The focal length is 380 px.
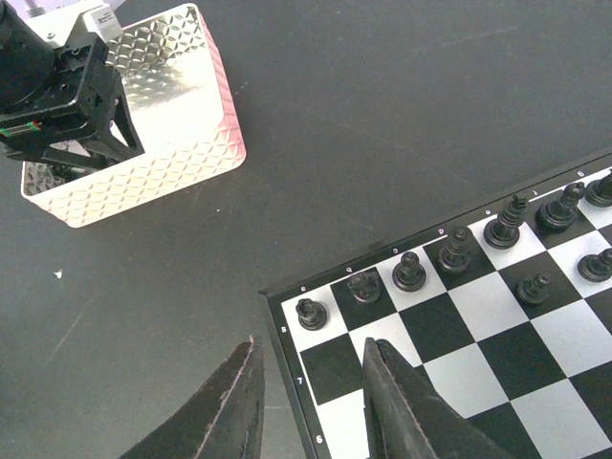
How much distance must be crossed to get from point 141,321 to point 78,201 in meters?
0.112

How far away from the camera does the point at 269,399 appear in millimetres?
227

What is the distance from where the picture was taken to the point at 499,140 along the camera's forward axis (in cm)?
27.3

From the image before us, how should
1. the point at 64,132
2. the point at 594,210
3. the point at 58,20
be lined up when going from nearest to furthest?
the point at 594,210 < the point at 64,132 < the point at 58,20

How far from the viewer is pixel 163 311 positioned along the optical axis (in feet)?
0.884

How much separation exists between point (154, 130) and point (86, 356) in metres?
0.208

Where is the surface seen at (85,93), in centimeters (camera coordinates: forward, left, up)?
(23.9, 14.0, 8.9)

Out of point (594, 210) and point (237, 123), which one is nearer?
point (594, 210)

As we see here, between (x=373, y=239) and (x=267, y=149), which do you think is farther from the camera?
(x=267, y=149)

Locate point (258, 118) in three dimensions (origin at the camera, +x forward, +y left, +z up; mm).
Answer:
(335, 39, 101)

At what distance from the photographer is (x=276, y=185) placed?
0.979 feet

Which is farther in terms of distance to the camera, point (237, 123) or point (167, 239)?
point (237, 123)

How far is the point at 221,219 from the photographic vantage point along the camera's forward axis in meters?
0.295

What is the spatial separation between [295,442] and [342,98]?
264mm

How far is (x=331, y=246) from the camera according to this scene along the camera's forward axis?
265 millimetres

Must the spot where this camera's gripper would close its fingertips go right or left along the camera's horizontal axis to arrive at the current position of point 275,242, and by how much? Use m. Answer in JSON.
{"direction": "left", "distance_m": 0.022}

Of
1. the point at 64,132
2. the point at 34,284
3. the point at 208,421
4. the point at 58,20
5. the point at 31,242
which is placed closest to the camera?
the point at 208,421

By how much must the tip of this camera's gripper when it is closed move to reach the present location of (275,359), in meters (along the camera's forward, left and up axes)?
(0.141, 0.019, -0.048)

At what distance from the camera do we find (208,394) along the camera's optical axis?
6.4cm

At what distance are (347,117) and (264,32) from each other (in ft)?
0.508

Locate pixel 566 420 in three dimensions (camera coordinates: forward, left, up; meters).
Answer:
(0.180, -0.129, -0.092)

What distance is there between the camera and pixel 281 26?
388 millimetres

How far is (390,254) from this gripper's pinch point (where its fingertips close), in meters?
0.152

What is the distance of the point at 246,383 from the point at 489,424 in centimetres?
16.8

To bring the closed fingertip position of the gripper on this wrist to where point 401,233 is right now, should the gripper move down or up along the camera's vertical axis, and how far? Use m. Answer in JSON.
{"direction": "up", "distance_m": 0.031}

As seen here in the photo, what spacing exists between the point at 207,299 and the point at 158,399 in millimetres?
70

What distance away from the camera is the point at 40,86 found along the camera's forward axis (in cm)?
23.5
